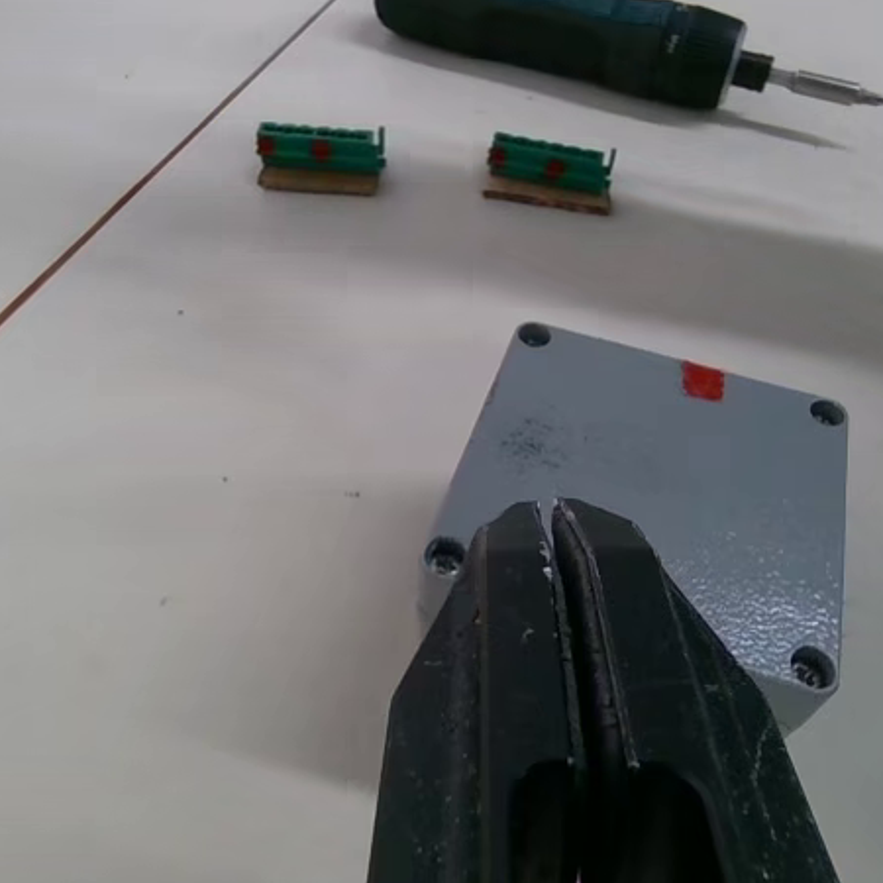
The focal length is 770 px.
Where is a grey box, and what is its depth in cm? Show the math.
Location: (723, 464)
Edges: (459, 461), (843, 575)
Apparent size = √((843 - 459)² + (575 - 461)²) = 401 px
True size ≈ 7.3 cm
Depth = focal length · true size / apparent size = 770 · 7.3 / 401 = 14.0 cm
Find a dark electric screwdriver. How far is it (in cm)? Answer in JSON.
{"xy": [650, 48], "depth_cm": 32.2}
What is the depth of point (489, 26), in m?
0.336
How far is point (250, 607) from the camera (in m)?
0.185
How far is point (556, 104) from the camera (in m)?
0.337
